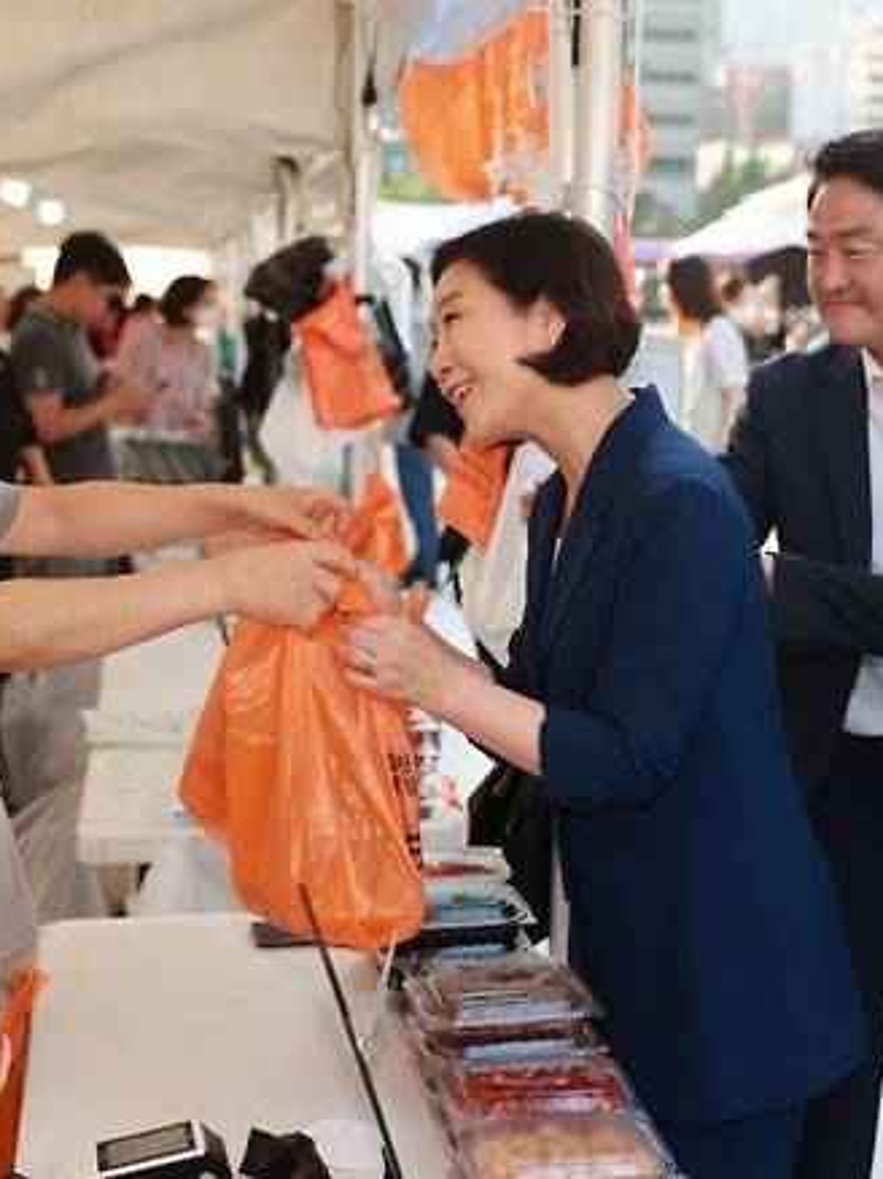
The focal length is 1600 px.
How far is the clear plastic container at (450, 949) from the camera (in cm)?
183.3
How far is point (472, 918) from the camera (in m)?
1.900
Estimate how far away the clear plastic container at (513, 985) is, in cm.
167.0
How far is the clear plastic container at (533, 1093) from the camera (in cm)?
152.8
